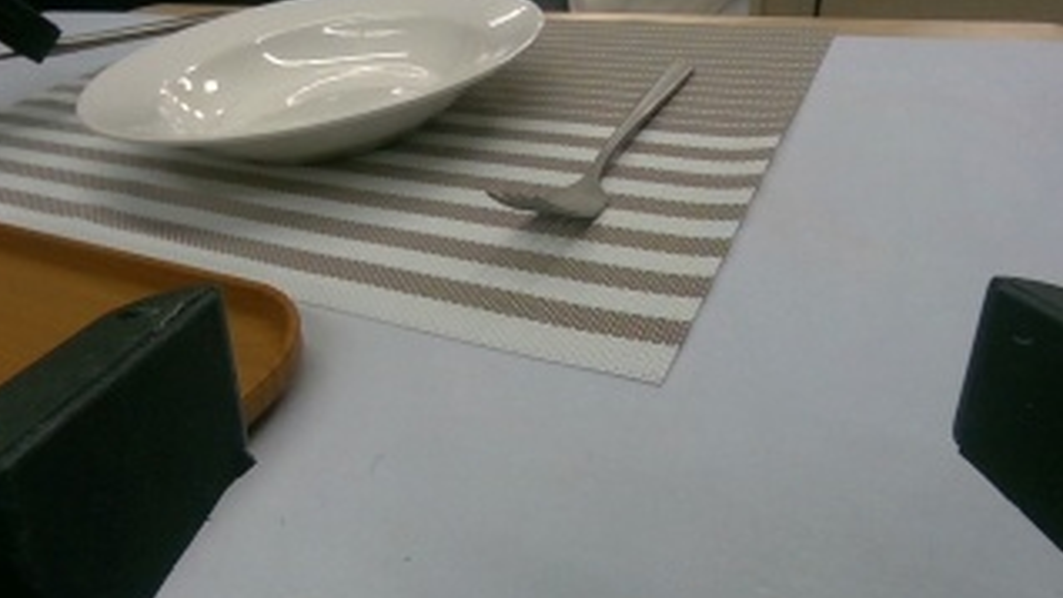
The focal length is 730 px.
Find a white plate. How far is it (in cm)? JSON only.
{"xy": [295, 81], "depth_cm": 39.3}
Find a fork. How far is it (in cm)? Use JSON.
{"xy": [579, 198], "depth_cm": 26.7}
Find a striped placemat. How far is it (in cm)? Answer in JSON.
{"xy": [372, 232], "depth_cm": 26.9}
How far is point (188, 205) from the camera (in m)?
0.303
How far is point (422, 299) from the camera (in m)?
0.231
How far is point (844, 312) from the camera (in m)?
0.203
